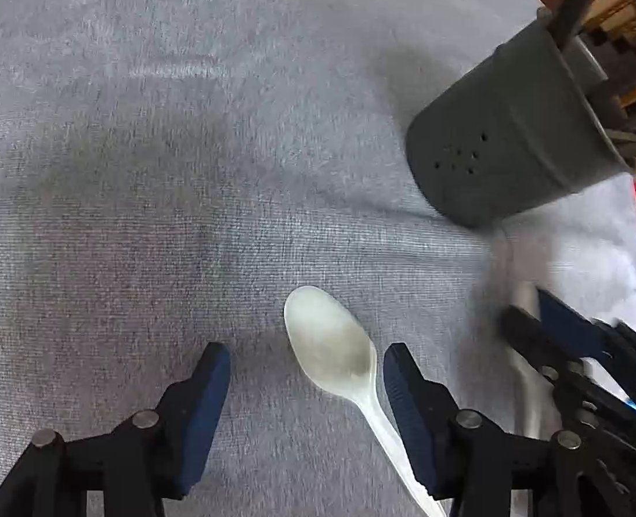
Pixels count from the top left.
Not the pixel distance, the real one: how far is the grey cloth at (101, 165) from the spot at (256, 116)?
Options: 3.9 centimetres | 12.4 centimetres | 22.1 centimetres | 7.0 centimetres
7.0 centimetres

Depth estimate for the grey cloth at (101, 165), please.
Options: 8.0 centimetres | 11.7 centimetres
11.7 centimetres

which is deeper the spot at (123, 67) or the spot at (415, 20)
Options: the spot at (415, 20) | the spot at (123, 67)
the spot at (415, 20)

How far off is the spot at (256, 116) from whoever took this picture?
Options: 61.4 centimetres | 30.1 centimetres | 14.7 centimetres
14.7 centimetres

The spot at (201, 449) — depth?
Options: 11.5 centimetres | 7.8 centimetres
7.8 centimetres

